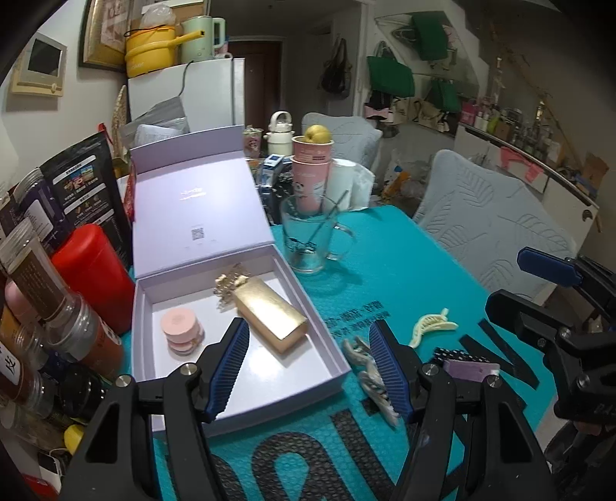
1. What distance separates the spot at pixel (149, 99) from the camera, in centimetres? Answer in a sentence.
Relative to the camera, the spot at pixel (149, 99) sits at a depth of 62.2 centimetres.
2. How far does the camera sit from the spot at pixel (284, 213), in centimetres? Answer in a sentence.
Along the camera's viewing axis, the spot at pixel (284, 213) is 32.2 centimetres out.
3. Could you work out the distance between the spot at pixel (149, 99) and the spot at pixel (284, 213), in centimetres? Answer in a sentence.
A string stretched from the spot at pixel (149, 99) to the spot at pixel (284, 213) would measure 88.7 centimetres.
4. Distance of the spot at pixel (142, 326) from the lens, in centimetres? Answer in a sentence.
From where the picture was taken, the spot at pixel (142, 326) is about 24.5 centimetres away.
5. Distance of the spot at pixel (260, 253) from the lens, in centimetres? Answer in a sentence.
Relative to the camera, the spot at pixel (260, 253) sits at a depth of 35.2 centimetres.
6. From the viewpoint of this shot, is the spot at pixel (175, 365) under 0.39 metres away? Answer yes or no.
Yes.
